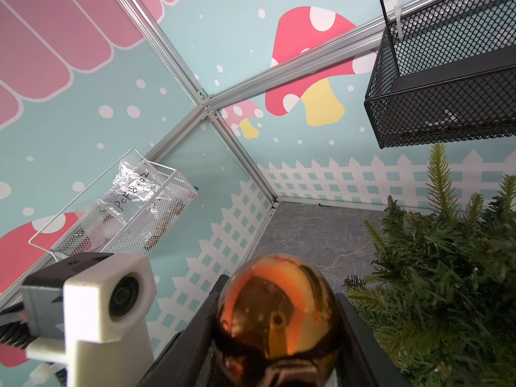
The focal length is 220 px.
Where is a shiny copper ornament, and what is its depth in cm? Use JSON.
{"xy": [278, 324], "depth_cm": 6.8}
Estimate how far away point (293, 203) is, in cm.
81.8
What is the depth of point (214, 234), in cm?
73.3
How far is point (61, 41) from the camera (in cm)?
44.9
